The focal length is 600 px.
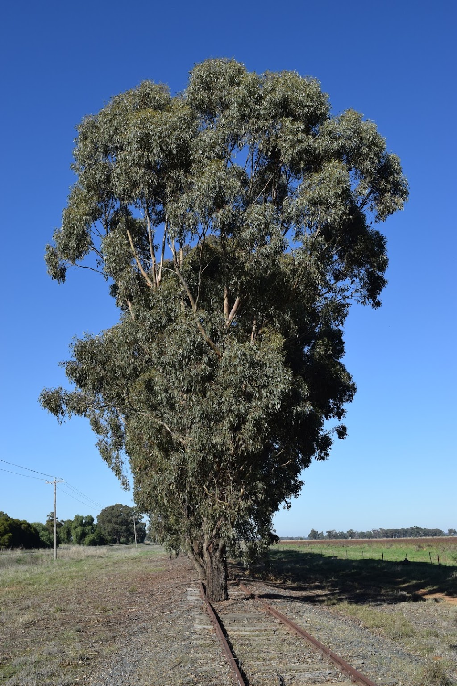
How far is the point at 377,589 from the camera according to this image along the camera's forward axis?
2323cm

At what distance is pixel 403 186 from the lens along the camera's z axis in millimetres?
18906

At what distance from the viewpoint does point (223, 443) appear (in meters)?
14.9

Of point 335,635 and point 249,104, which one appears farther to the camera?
point 249,104

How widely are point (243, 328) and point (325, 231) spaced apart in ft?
12.7

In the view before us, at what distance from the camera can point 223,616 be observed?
537 inches

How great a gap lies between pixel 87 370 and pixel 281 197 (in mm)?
8392

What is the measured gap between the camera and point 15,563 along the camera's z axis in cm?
4278

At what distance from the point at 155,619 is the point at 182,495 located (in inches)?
128

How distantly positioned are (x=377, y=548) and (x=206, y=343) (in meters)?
52.1

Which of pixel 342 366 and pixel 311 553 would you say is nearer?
pixel 342 366

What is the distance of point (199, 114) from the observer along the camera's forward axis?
1839 cm

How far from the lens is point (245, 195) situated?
17656 millimetres

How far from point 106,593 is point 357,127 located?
17.7m

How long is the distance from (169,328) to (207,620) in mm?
7346

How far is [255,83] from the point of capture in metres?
17.2

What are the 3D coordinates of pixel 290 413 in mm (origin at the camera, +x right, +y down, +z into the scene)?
(1759, 1998, 16891)

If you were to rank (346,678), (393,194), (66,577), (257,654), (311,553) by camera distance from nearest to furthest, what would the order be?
(346,678) < (257,654) < (393,194) < (66,577) < (311,553)

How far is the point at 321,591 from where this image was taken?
72.3 ft

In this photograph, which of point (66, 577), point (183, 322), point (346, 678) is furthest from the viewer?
point (66, 577)

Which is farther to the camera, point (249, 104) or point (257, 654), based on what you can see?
point (249, 104)

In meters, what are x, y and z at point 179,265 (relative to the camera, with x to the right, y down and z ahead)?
(-1.49, -2.37, 18.23)

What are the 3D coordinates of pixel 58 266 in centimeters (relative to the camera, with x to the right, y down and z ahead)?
(-584, -262, 2056)
